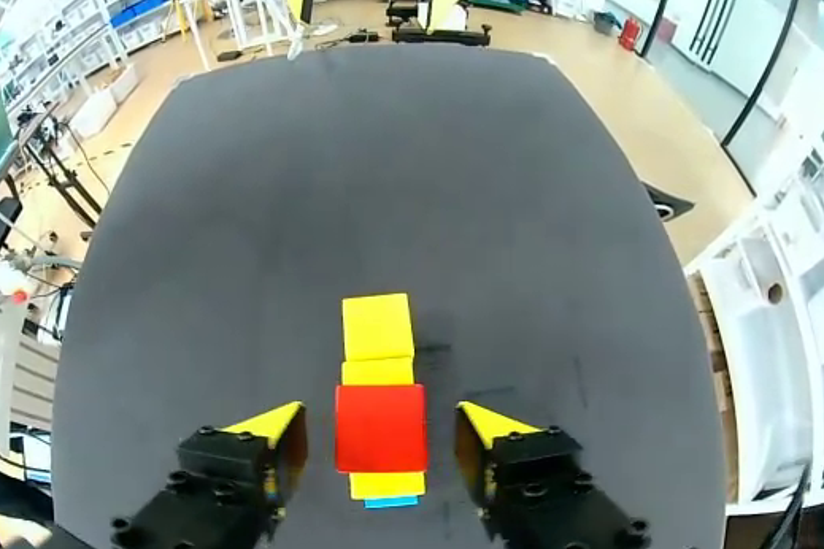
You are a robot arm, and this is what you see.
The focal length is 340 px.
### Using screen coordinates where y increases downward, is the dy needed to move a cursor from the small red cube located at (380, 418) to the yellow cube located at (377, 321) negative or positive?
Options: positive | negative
negative

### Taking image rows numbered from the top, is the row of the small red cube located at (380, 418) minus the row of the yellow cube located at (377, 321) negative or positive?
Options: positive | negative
positive

